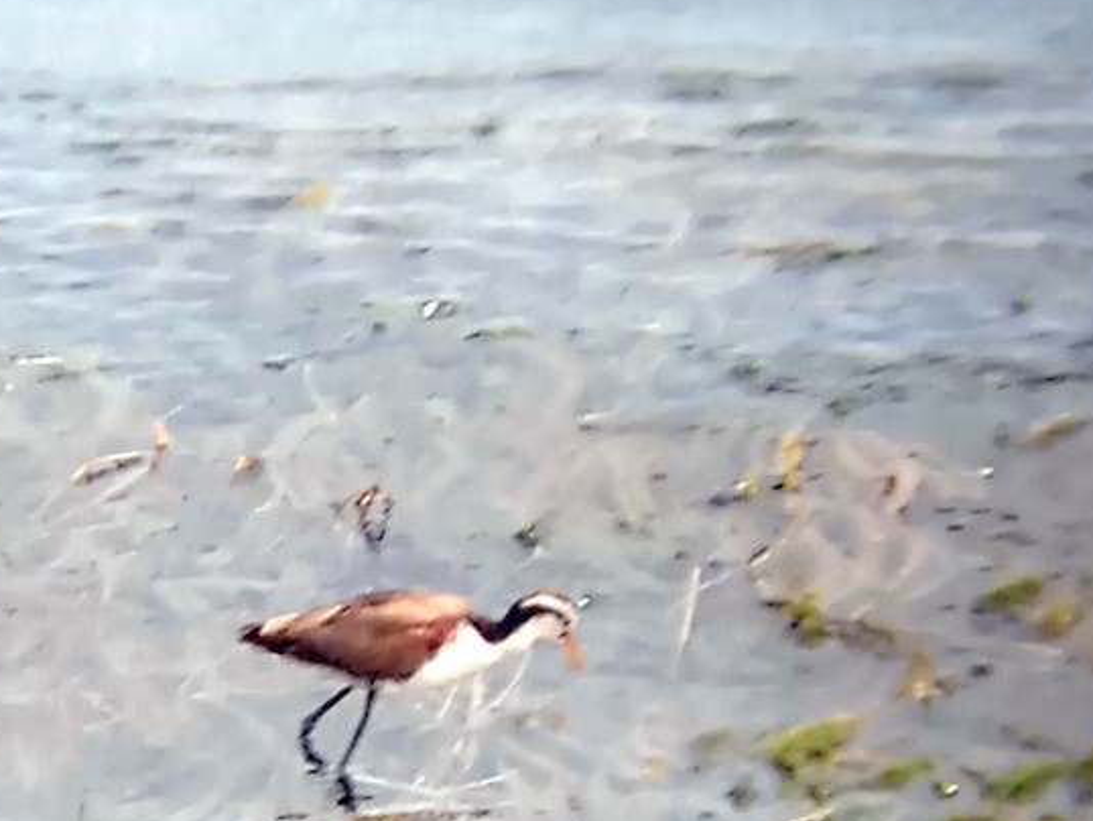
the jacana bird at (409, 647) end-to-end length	0.2 meters
